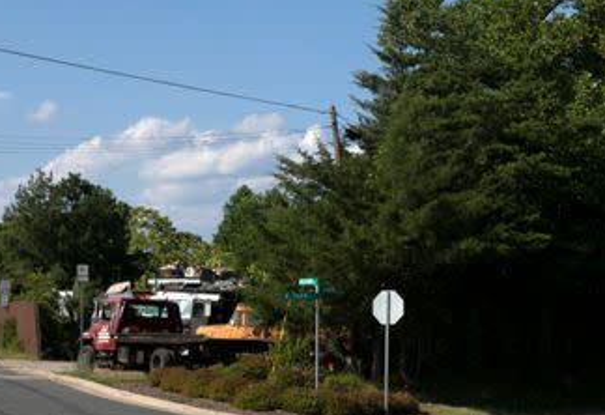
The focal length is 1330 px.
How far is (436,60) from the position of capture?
36.2 meters

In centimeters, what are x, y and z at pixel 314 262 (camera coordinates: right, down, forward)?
(32, 139, 3355)

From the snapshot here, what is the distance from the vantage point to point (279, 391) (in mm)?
30931

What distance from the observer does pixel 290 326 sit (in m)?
35.9

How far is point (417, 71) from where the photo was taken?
36201mm

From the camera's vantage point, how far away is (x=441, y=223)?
32960mm

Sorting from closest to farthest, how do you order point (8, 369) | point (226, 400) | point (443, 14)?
point (226, 400)
point (443, 14)
point (8, 369)

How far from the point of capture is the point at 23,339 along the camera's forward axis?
58345 millimetres

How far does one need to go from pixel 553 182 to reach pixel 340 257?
626cm

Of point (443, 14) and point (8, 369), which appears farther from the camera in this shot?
point (8, 369)

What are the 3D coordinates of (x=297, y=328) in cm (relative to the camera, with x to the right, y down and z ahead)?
(-12, 327, 3597)

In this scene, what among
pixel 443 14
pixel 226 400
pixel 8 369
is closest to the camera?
pixel 226 400

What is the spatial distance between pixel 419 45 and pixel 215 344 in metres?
10.8

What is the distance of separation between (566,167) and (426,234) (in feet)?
15.4

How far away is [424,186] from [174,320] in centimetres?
1295

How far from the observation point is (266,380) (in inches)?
1300

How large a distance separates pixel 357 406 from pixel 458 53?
38.7 feet

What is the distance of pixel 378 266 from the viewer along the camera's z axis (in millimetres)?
33422

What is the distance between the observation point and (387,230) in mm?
32904

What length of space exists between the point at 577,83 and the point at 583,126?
7.37 ft

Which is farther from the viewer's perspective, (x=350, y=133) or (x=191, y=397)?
(x=350, y=133)

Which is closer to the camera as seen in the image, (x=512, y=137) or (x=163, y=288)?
(x=512, y=137)

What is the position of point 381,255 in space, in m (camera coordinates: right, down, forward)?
(2.00, 1.19, 33.24)
